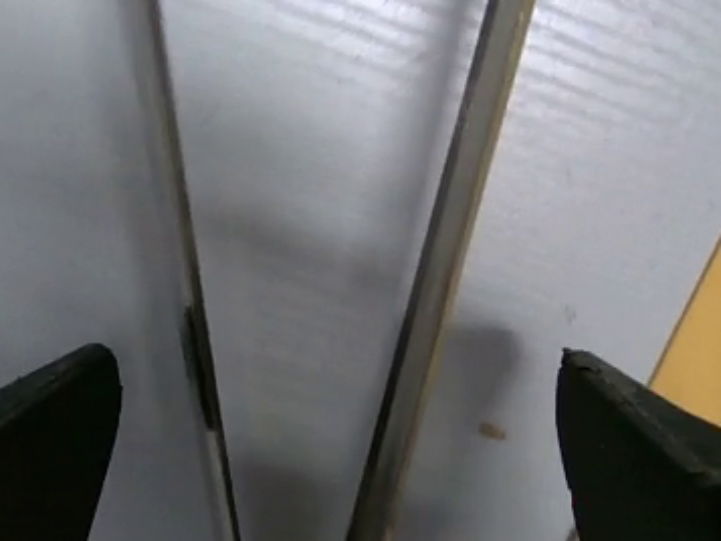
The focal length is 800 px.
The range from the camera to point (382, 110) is six inches.
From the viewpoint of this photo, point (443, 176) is six inches away.
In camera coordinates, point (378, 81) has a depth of six inches.
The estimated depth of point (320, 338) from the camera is six inches.
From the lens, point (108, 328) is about six inches away.
